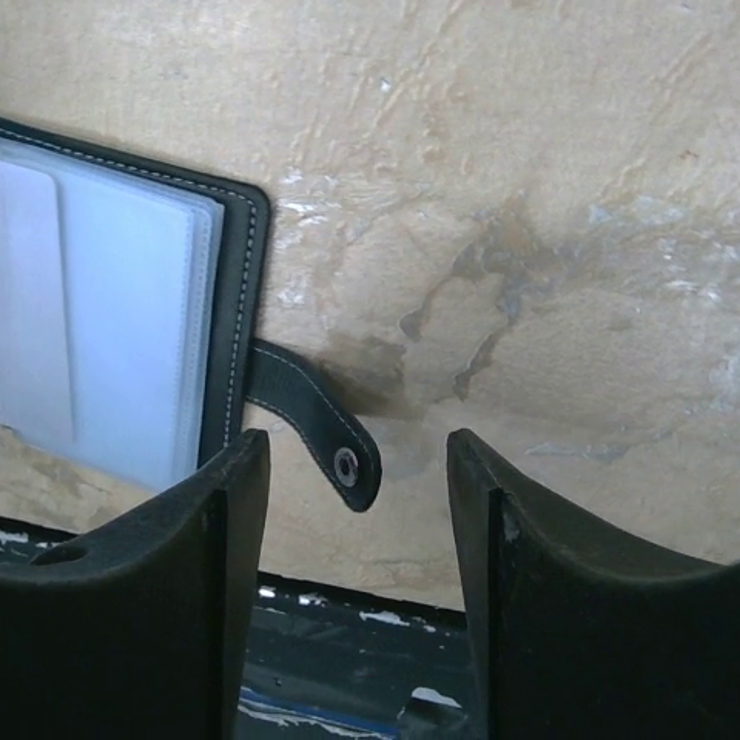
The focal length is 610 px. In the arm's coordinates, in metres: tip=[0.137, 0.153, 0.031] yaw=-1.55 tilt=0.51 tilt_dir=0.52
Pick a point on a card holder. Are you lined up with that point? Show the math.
Card holder: pixel (60, 289)
Spot straight below the gripper: (358, 442)
Error right in the picture ~ -0.087 m
Error up in the picture ~ 0.030 m
Picture right, in the arm's axes = (cos(yaw), sin(yaw)) = (cos(-1.55), sin(-1.55)) = (0.021, -1.000)
Picture up, in the arm's axes = (-sin(yaw), cos(yaw)) = (1.000, 0.021)
Move = error right * picture right + error up * picture up = -0.087 * (0.021, -1.000) + 0.030 * (1.000, 0.021) = (0.028, 0.088) m
New position = tip + move = (0.137, 0.153) + (0.028, 0.088) = (0.165, 0.241) m
Length of the move = sqrt(0.028**2 + 0.088**2) = 0.092 m
Lined up (within 0.02 m)? 0.092 >= 0.02, so no
